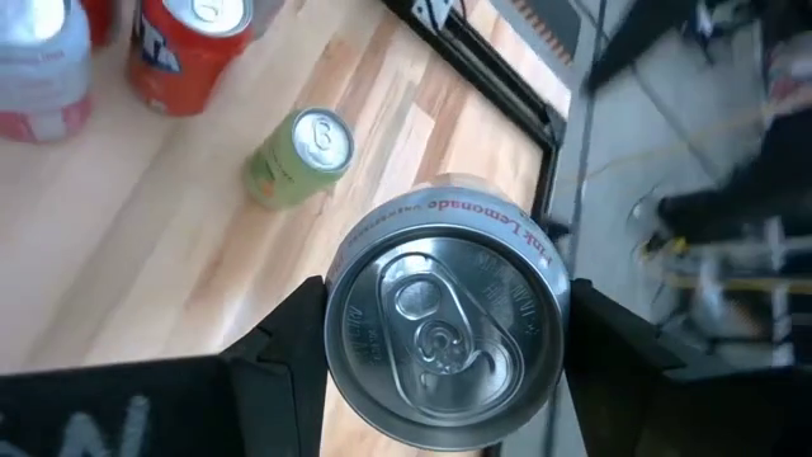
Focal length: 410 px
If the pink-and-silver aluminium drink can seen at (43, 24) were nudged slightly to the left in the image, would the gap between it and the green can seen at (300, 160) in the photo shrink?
No.
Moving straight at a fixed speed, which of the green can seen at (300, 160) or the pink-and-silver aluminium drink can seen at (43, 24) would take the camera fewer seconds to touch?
The pink-and-silver aluminium drink can.
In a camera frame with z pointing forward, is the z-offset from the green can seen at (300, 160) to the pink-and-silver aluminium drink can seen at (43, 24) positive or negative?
Negative.
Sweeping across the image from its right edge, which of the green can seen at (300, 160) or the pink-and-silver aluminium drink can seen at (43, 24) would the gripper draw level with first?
The green can.
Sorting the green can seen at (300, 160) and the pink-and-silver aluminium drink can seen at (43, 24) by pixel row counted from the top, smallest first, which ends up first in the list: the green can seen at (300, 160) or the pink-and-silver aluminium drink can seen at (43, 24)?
The pink-and-silver aluminium drink can.
